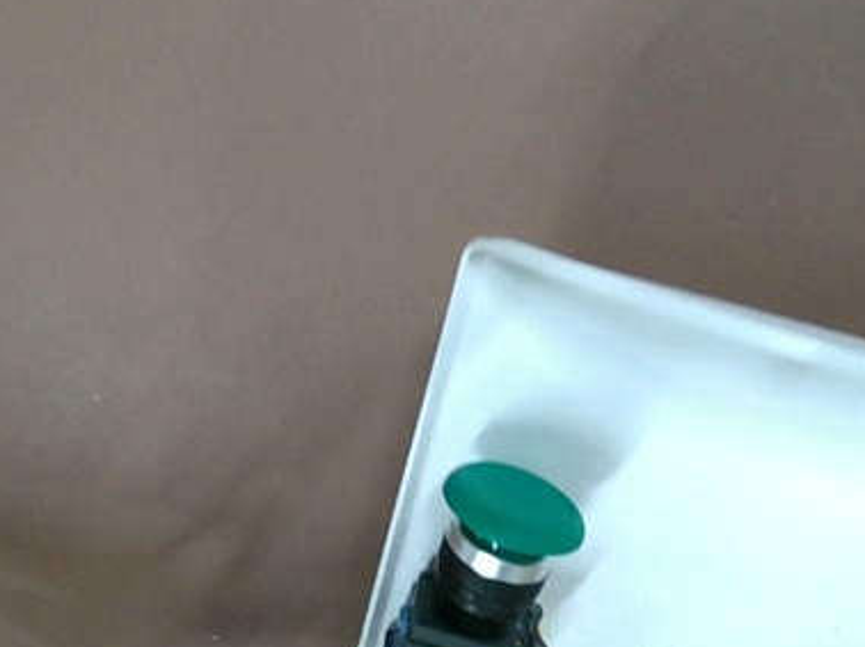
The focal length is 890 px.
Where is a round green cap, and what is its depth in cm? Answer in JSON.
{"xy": [506, 506], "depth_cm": 23.5}
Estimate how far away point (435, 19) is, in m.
0.293
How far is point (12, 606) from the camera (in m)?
0.360
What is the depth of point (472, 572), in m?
0.229
